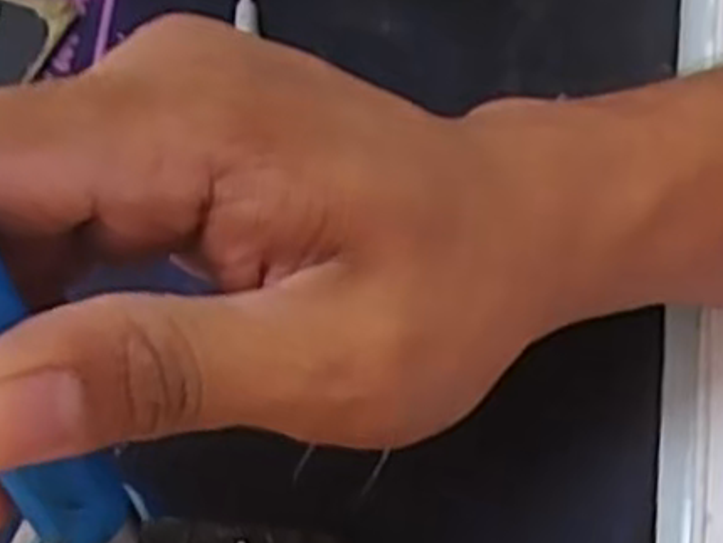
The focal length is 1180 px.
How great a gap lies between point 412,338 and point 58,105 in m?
0.067

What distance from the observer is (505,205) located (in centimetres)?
21.9

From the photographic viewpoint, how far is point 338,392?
0.188 meters

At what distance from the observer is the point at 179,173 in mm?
186

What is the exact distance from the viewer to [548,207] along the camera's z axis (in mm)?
226

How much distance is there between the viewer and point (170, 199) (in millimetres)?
187

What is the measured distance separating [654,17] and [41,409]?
24.3cm

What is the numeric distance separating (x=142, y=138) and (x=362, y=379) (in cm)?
5.1

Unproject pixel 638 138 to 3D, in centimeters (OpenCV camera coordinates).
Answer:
(5.7, -2.7, 24.8)

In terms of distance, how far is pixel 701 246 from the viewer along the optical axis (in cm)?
25.4

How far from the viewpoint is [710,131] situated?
25.0cm

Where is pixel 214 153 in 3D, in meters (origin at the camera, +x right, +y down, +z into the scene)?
(-0.023, -0.018, 0.186)

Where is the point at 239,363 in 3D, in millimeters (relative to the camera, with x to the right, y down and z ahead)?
(-19, 15, 185)

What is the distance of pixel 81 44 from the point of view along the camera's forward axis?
1.165ft

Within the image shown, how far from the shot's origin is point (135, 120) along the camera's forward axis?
18.5cm
